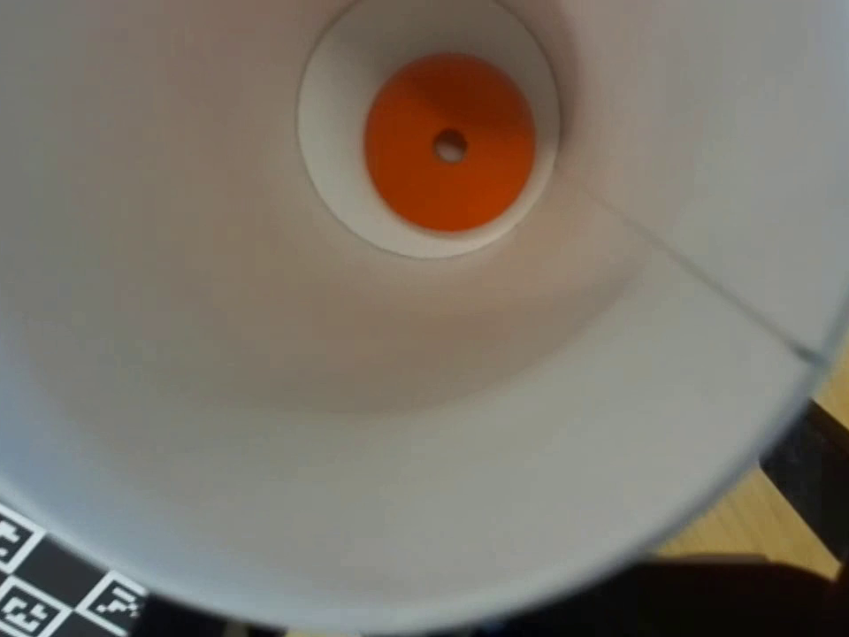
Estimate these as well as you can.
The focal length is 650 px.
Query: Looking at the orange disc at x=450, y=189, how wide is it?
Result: From the image, the width of the orange disc at x=450, y=189 is estimated at 38 millimetres.
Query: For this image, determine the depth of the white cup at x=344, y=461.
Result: In camera coordinates, the white cup at x=344, y=461 has a depth of 83 millimetres.
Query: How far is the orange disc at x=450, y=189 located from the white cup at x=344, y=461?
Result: As the crow flies, the orange disc at x=450, y=189 to the white cup at x=344, y=461 is 81 millimetres.
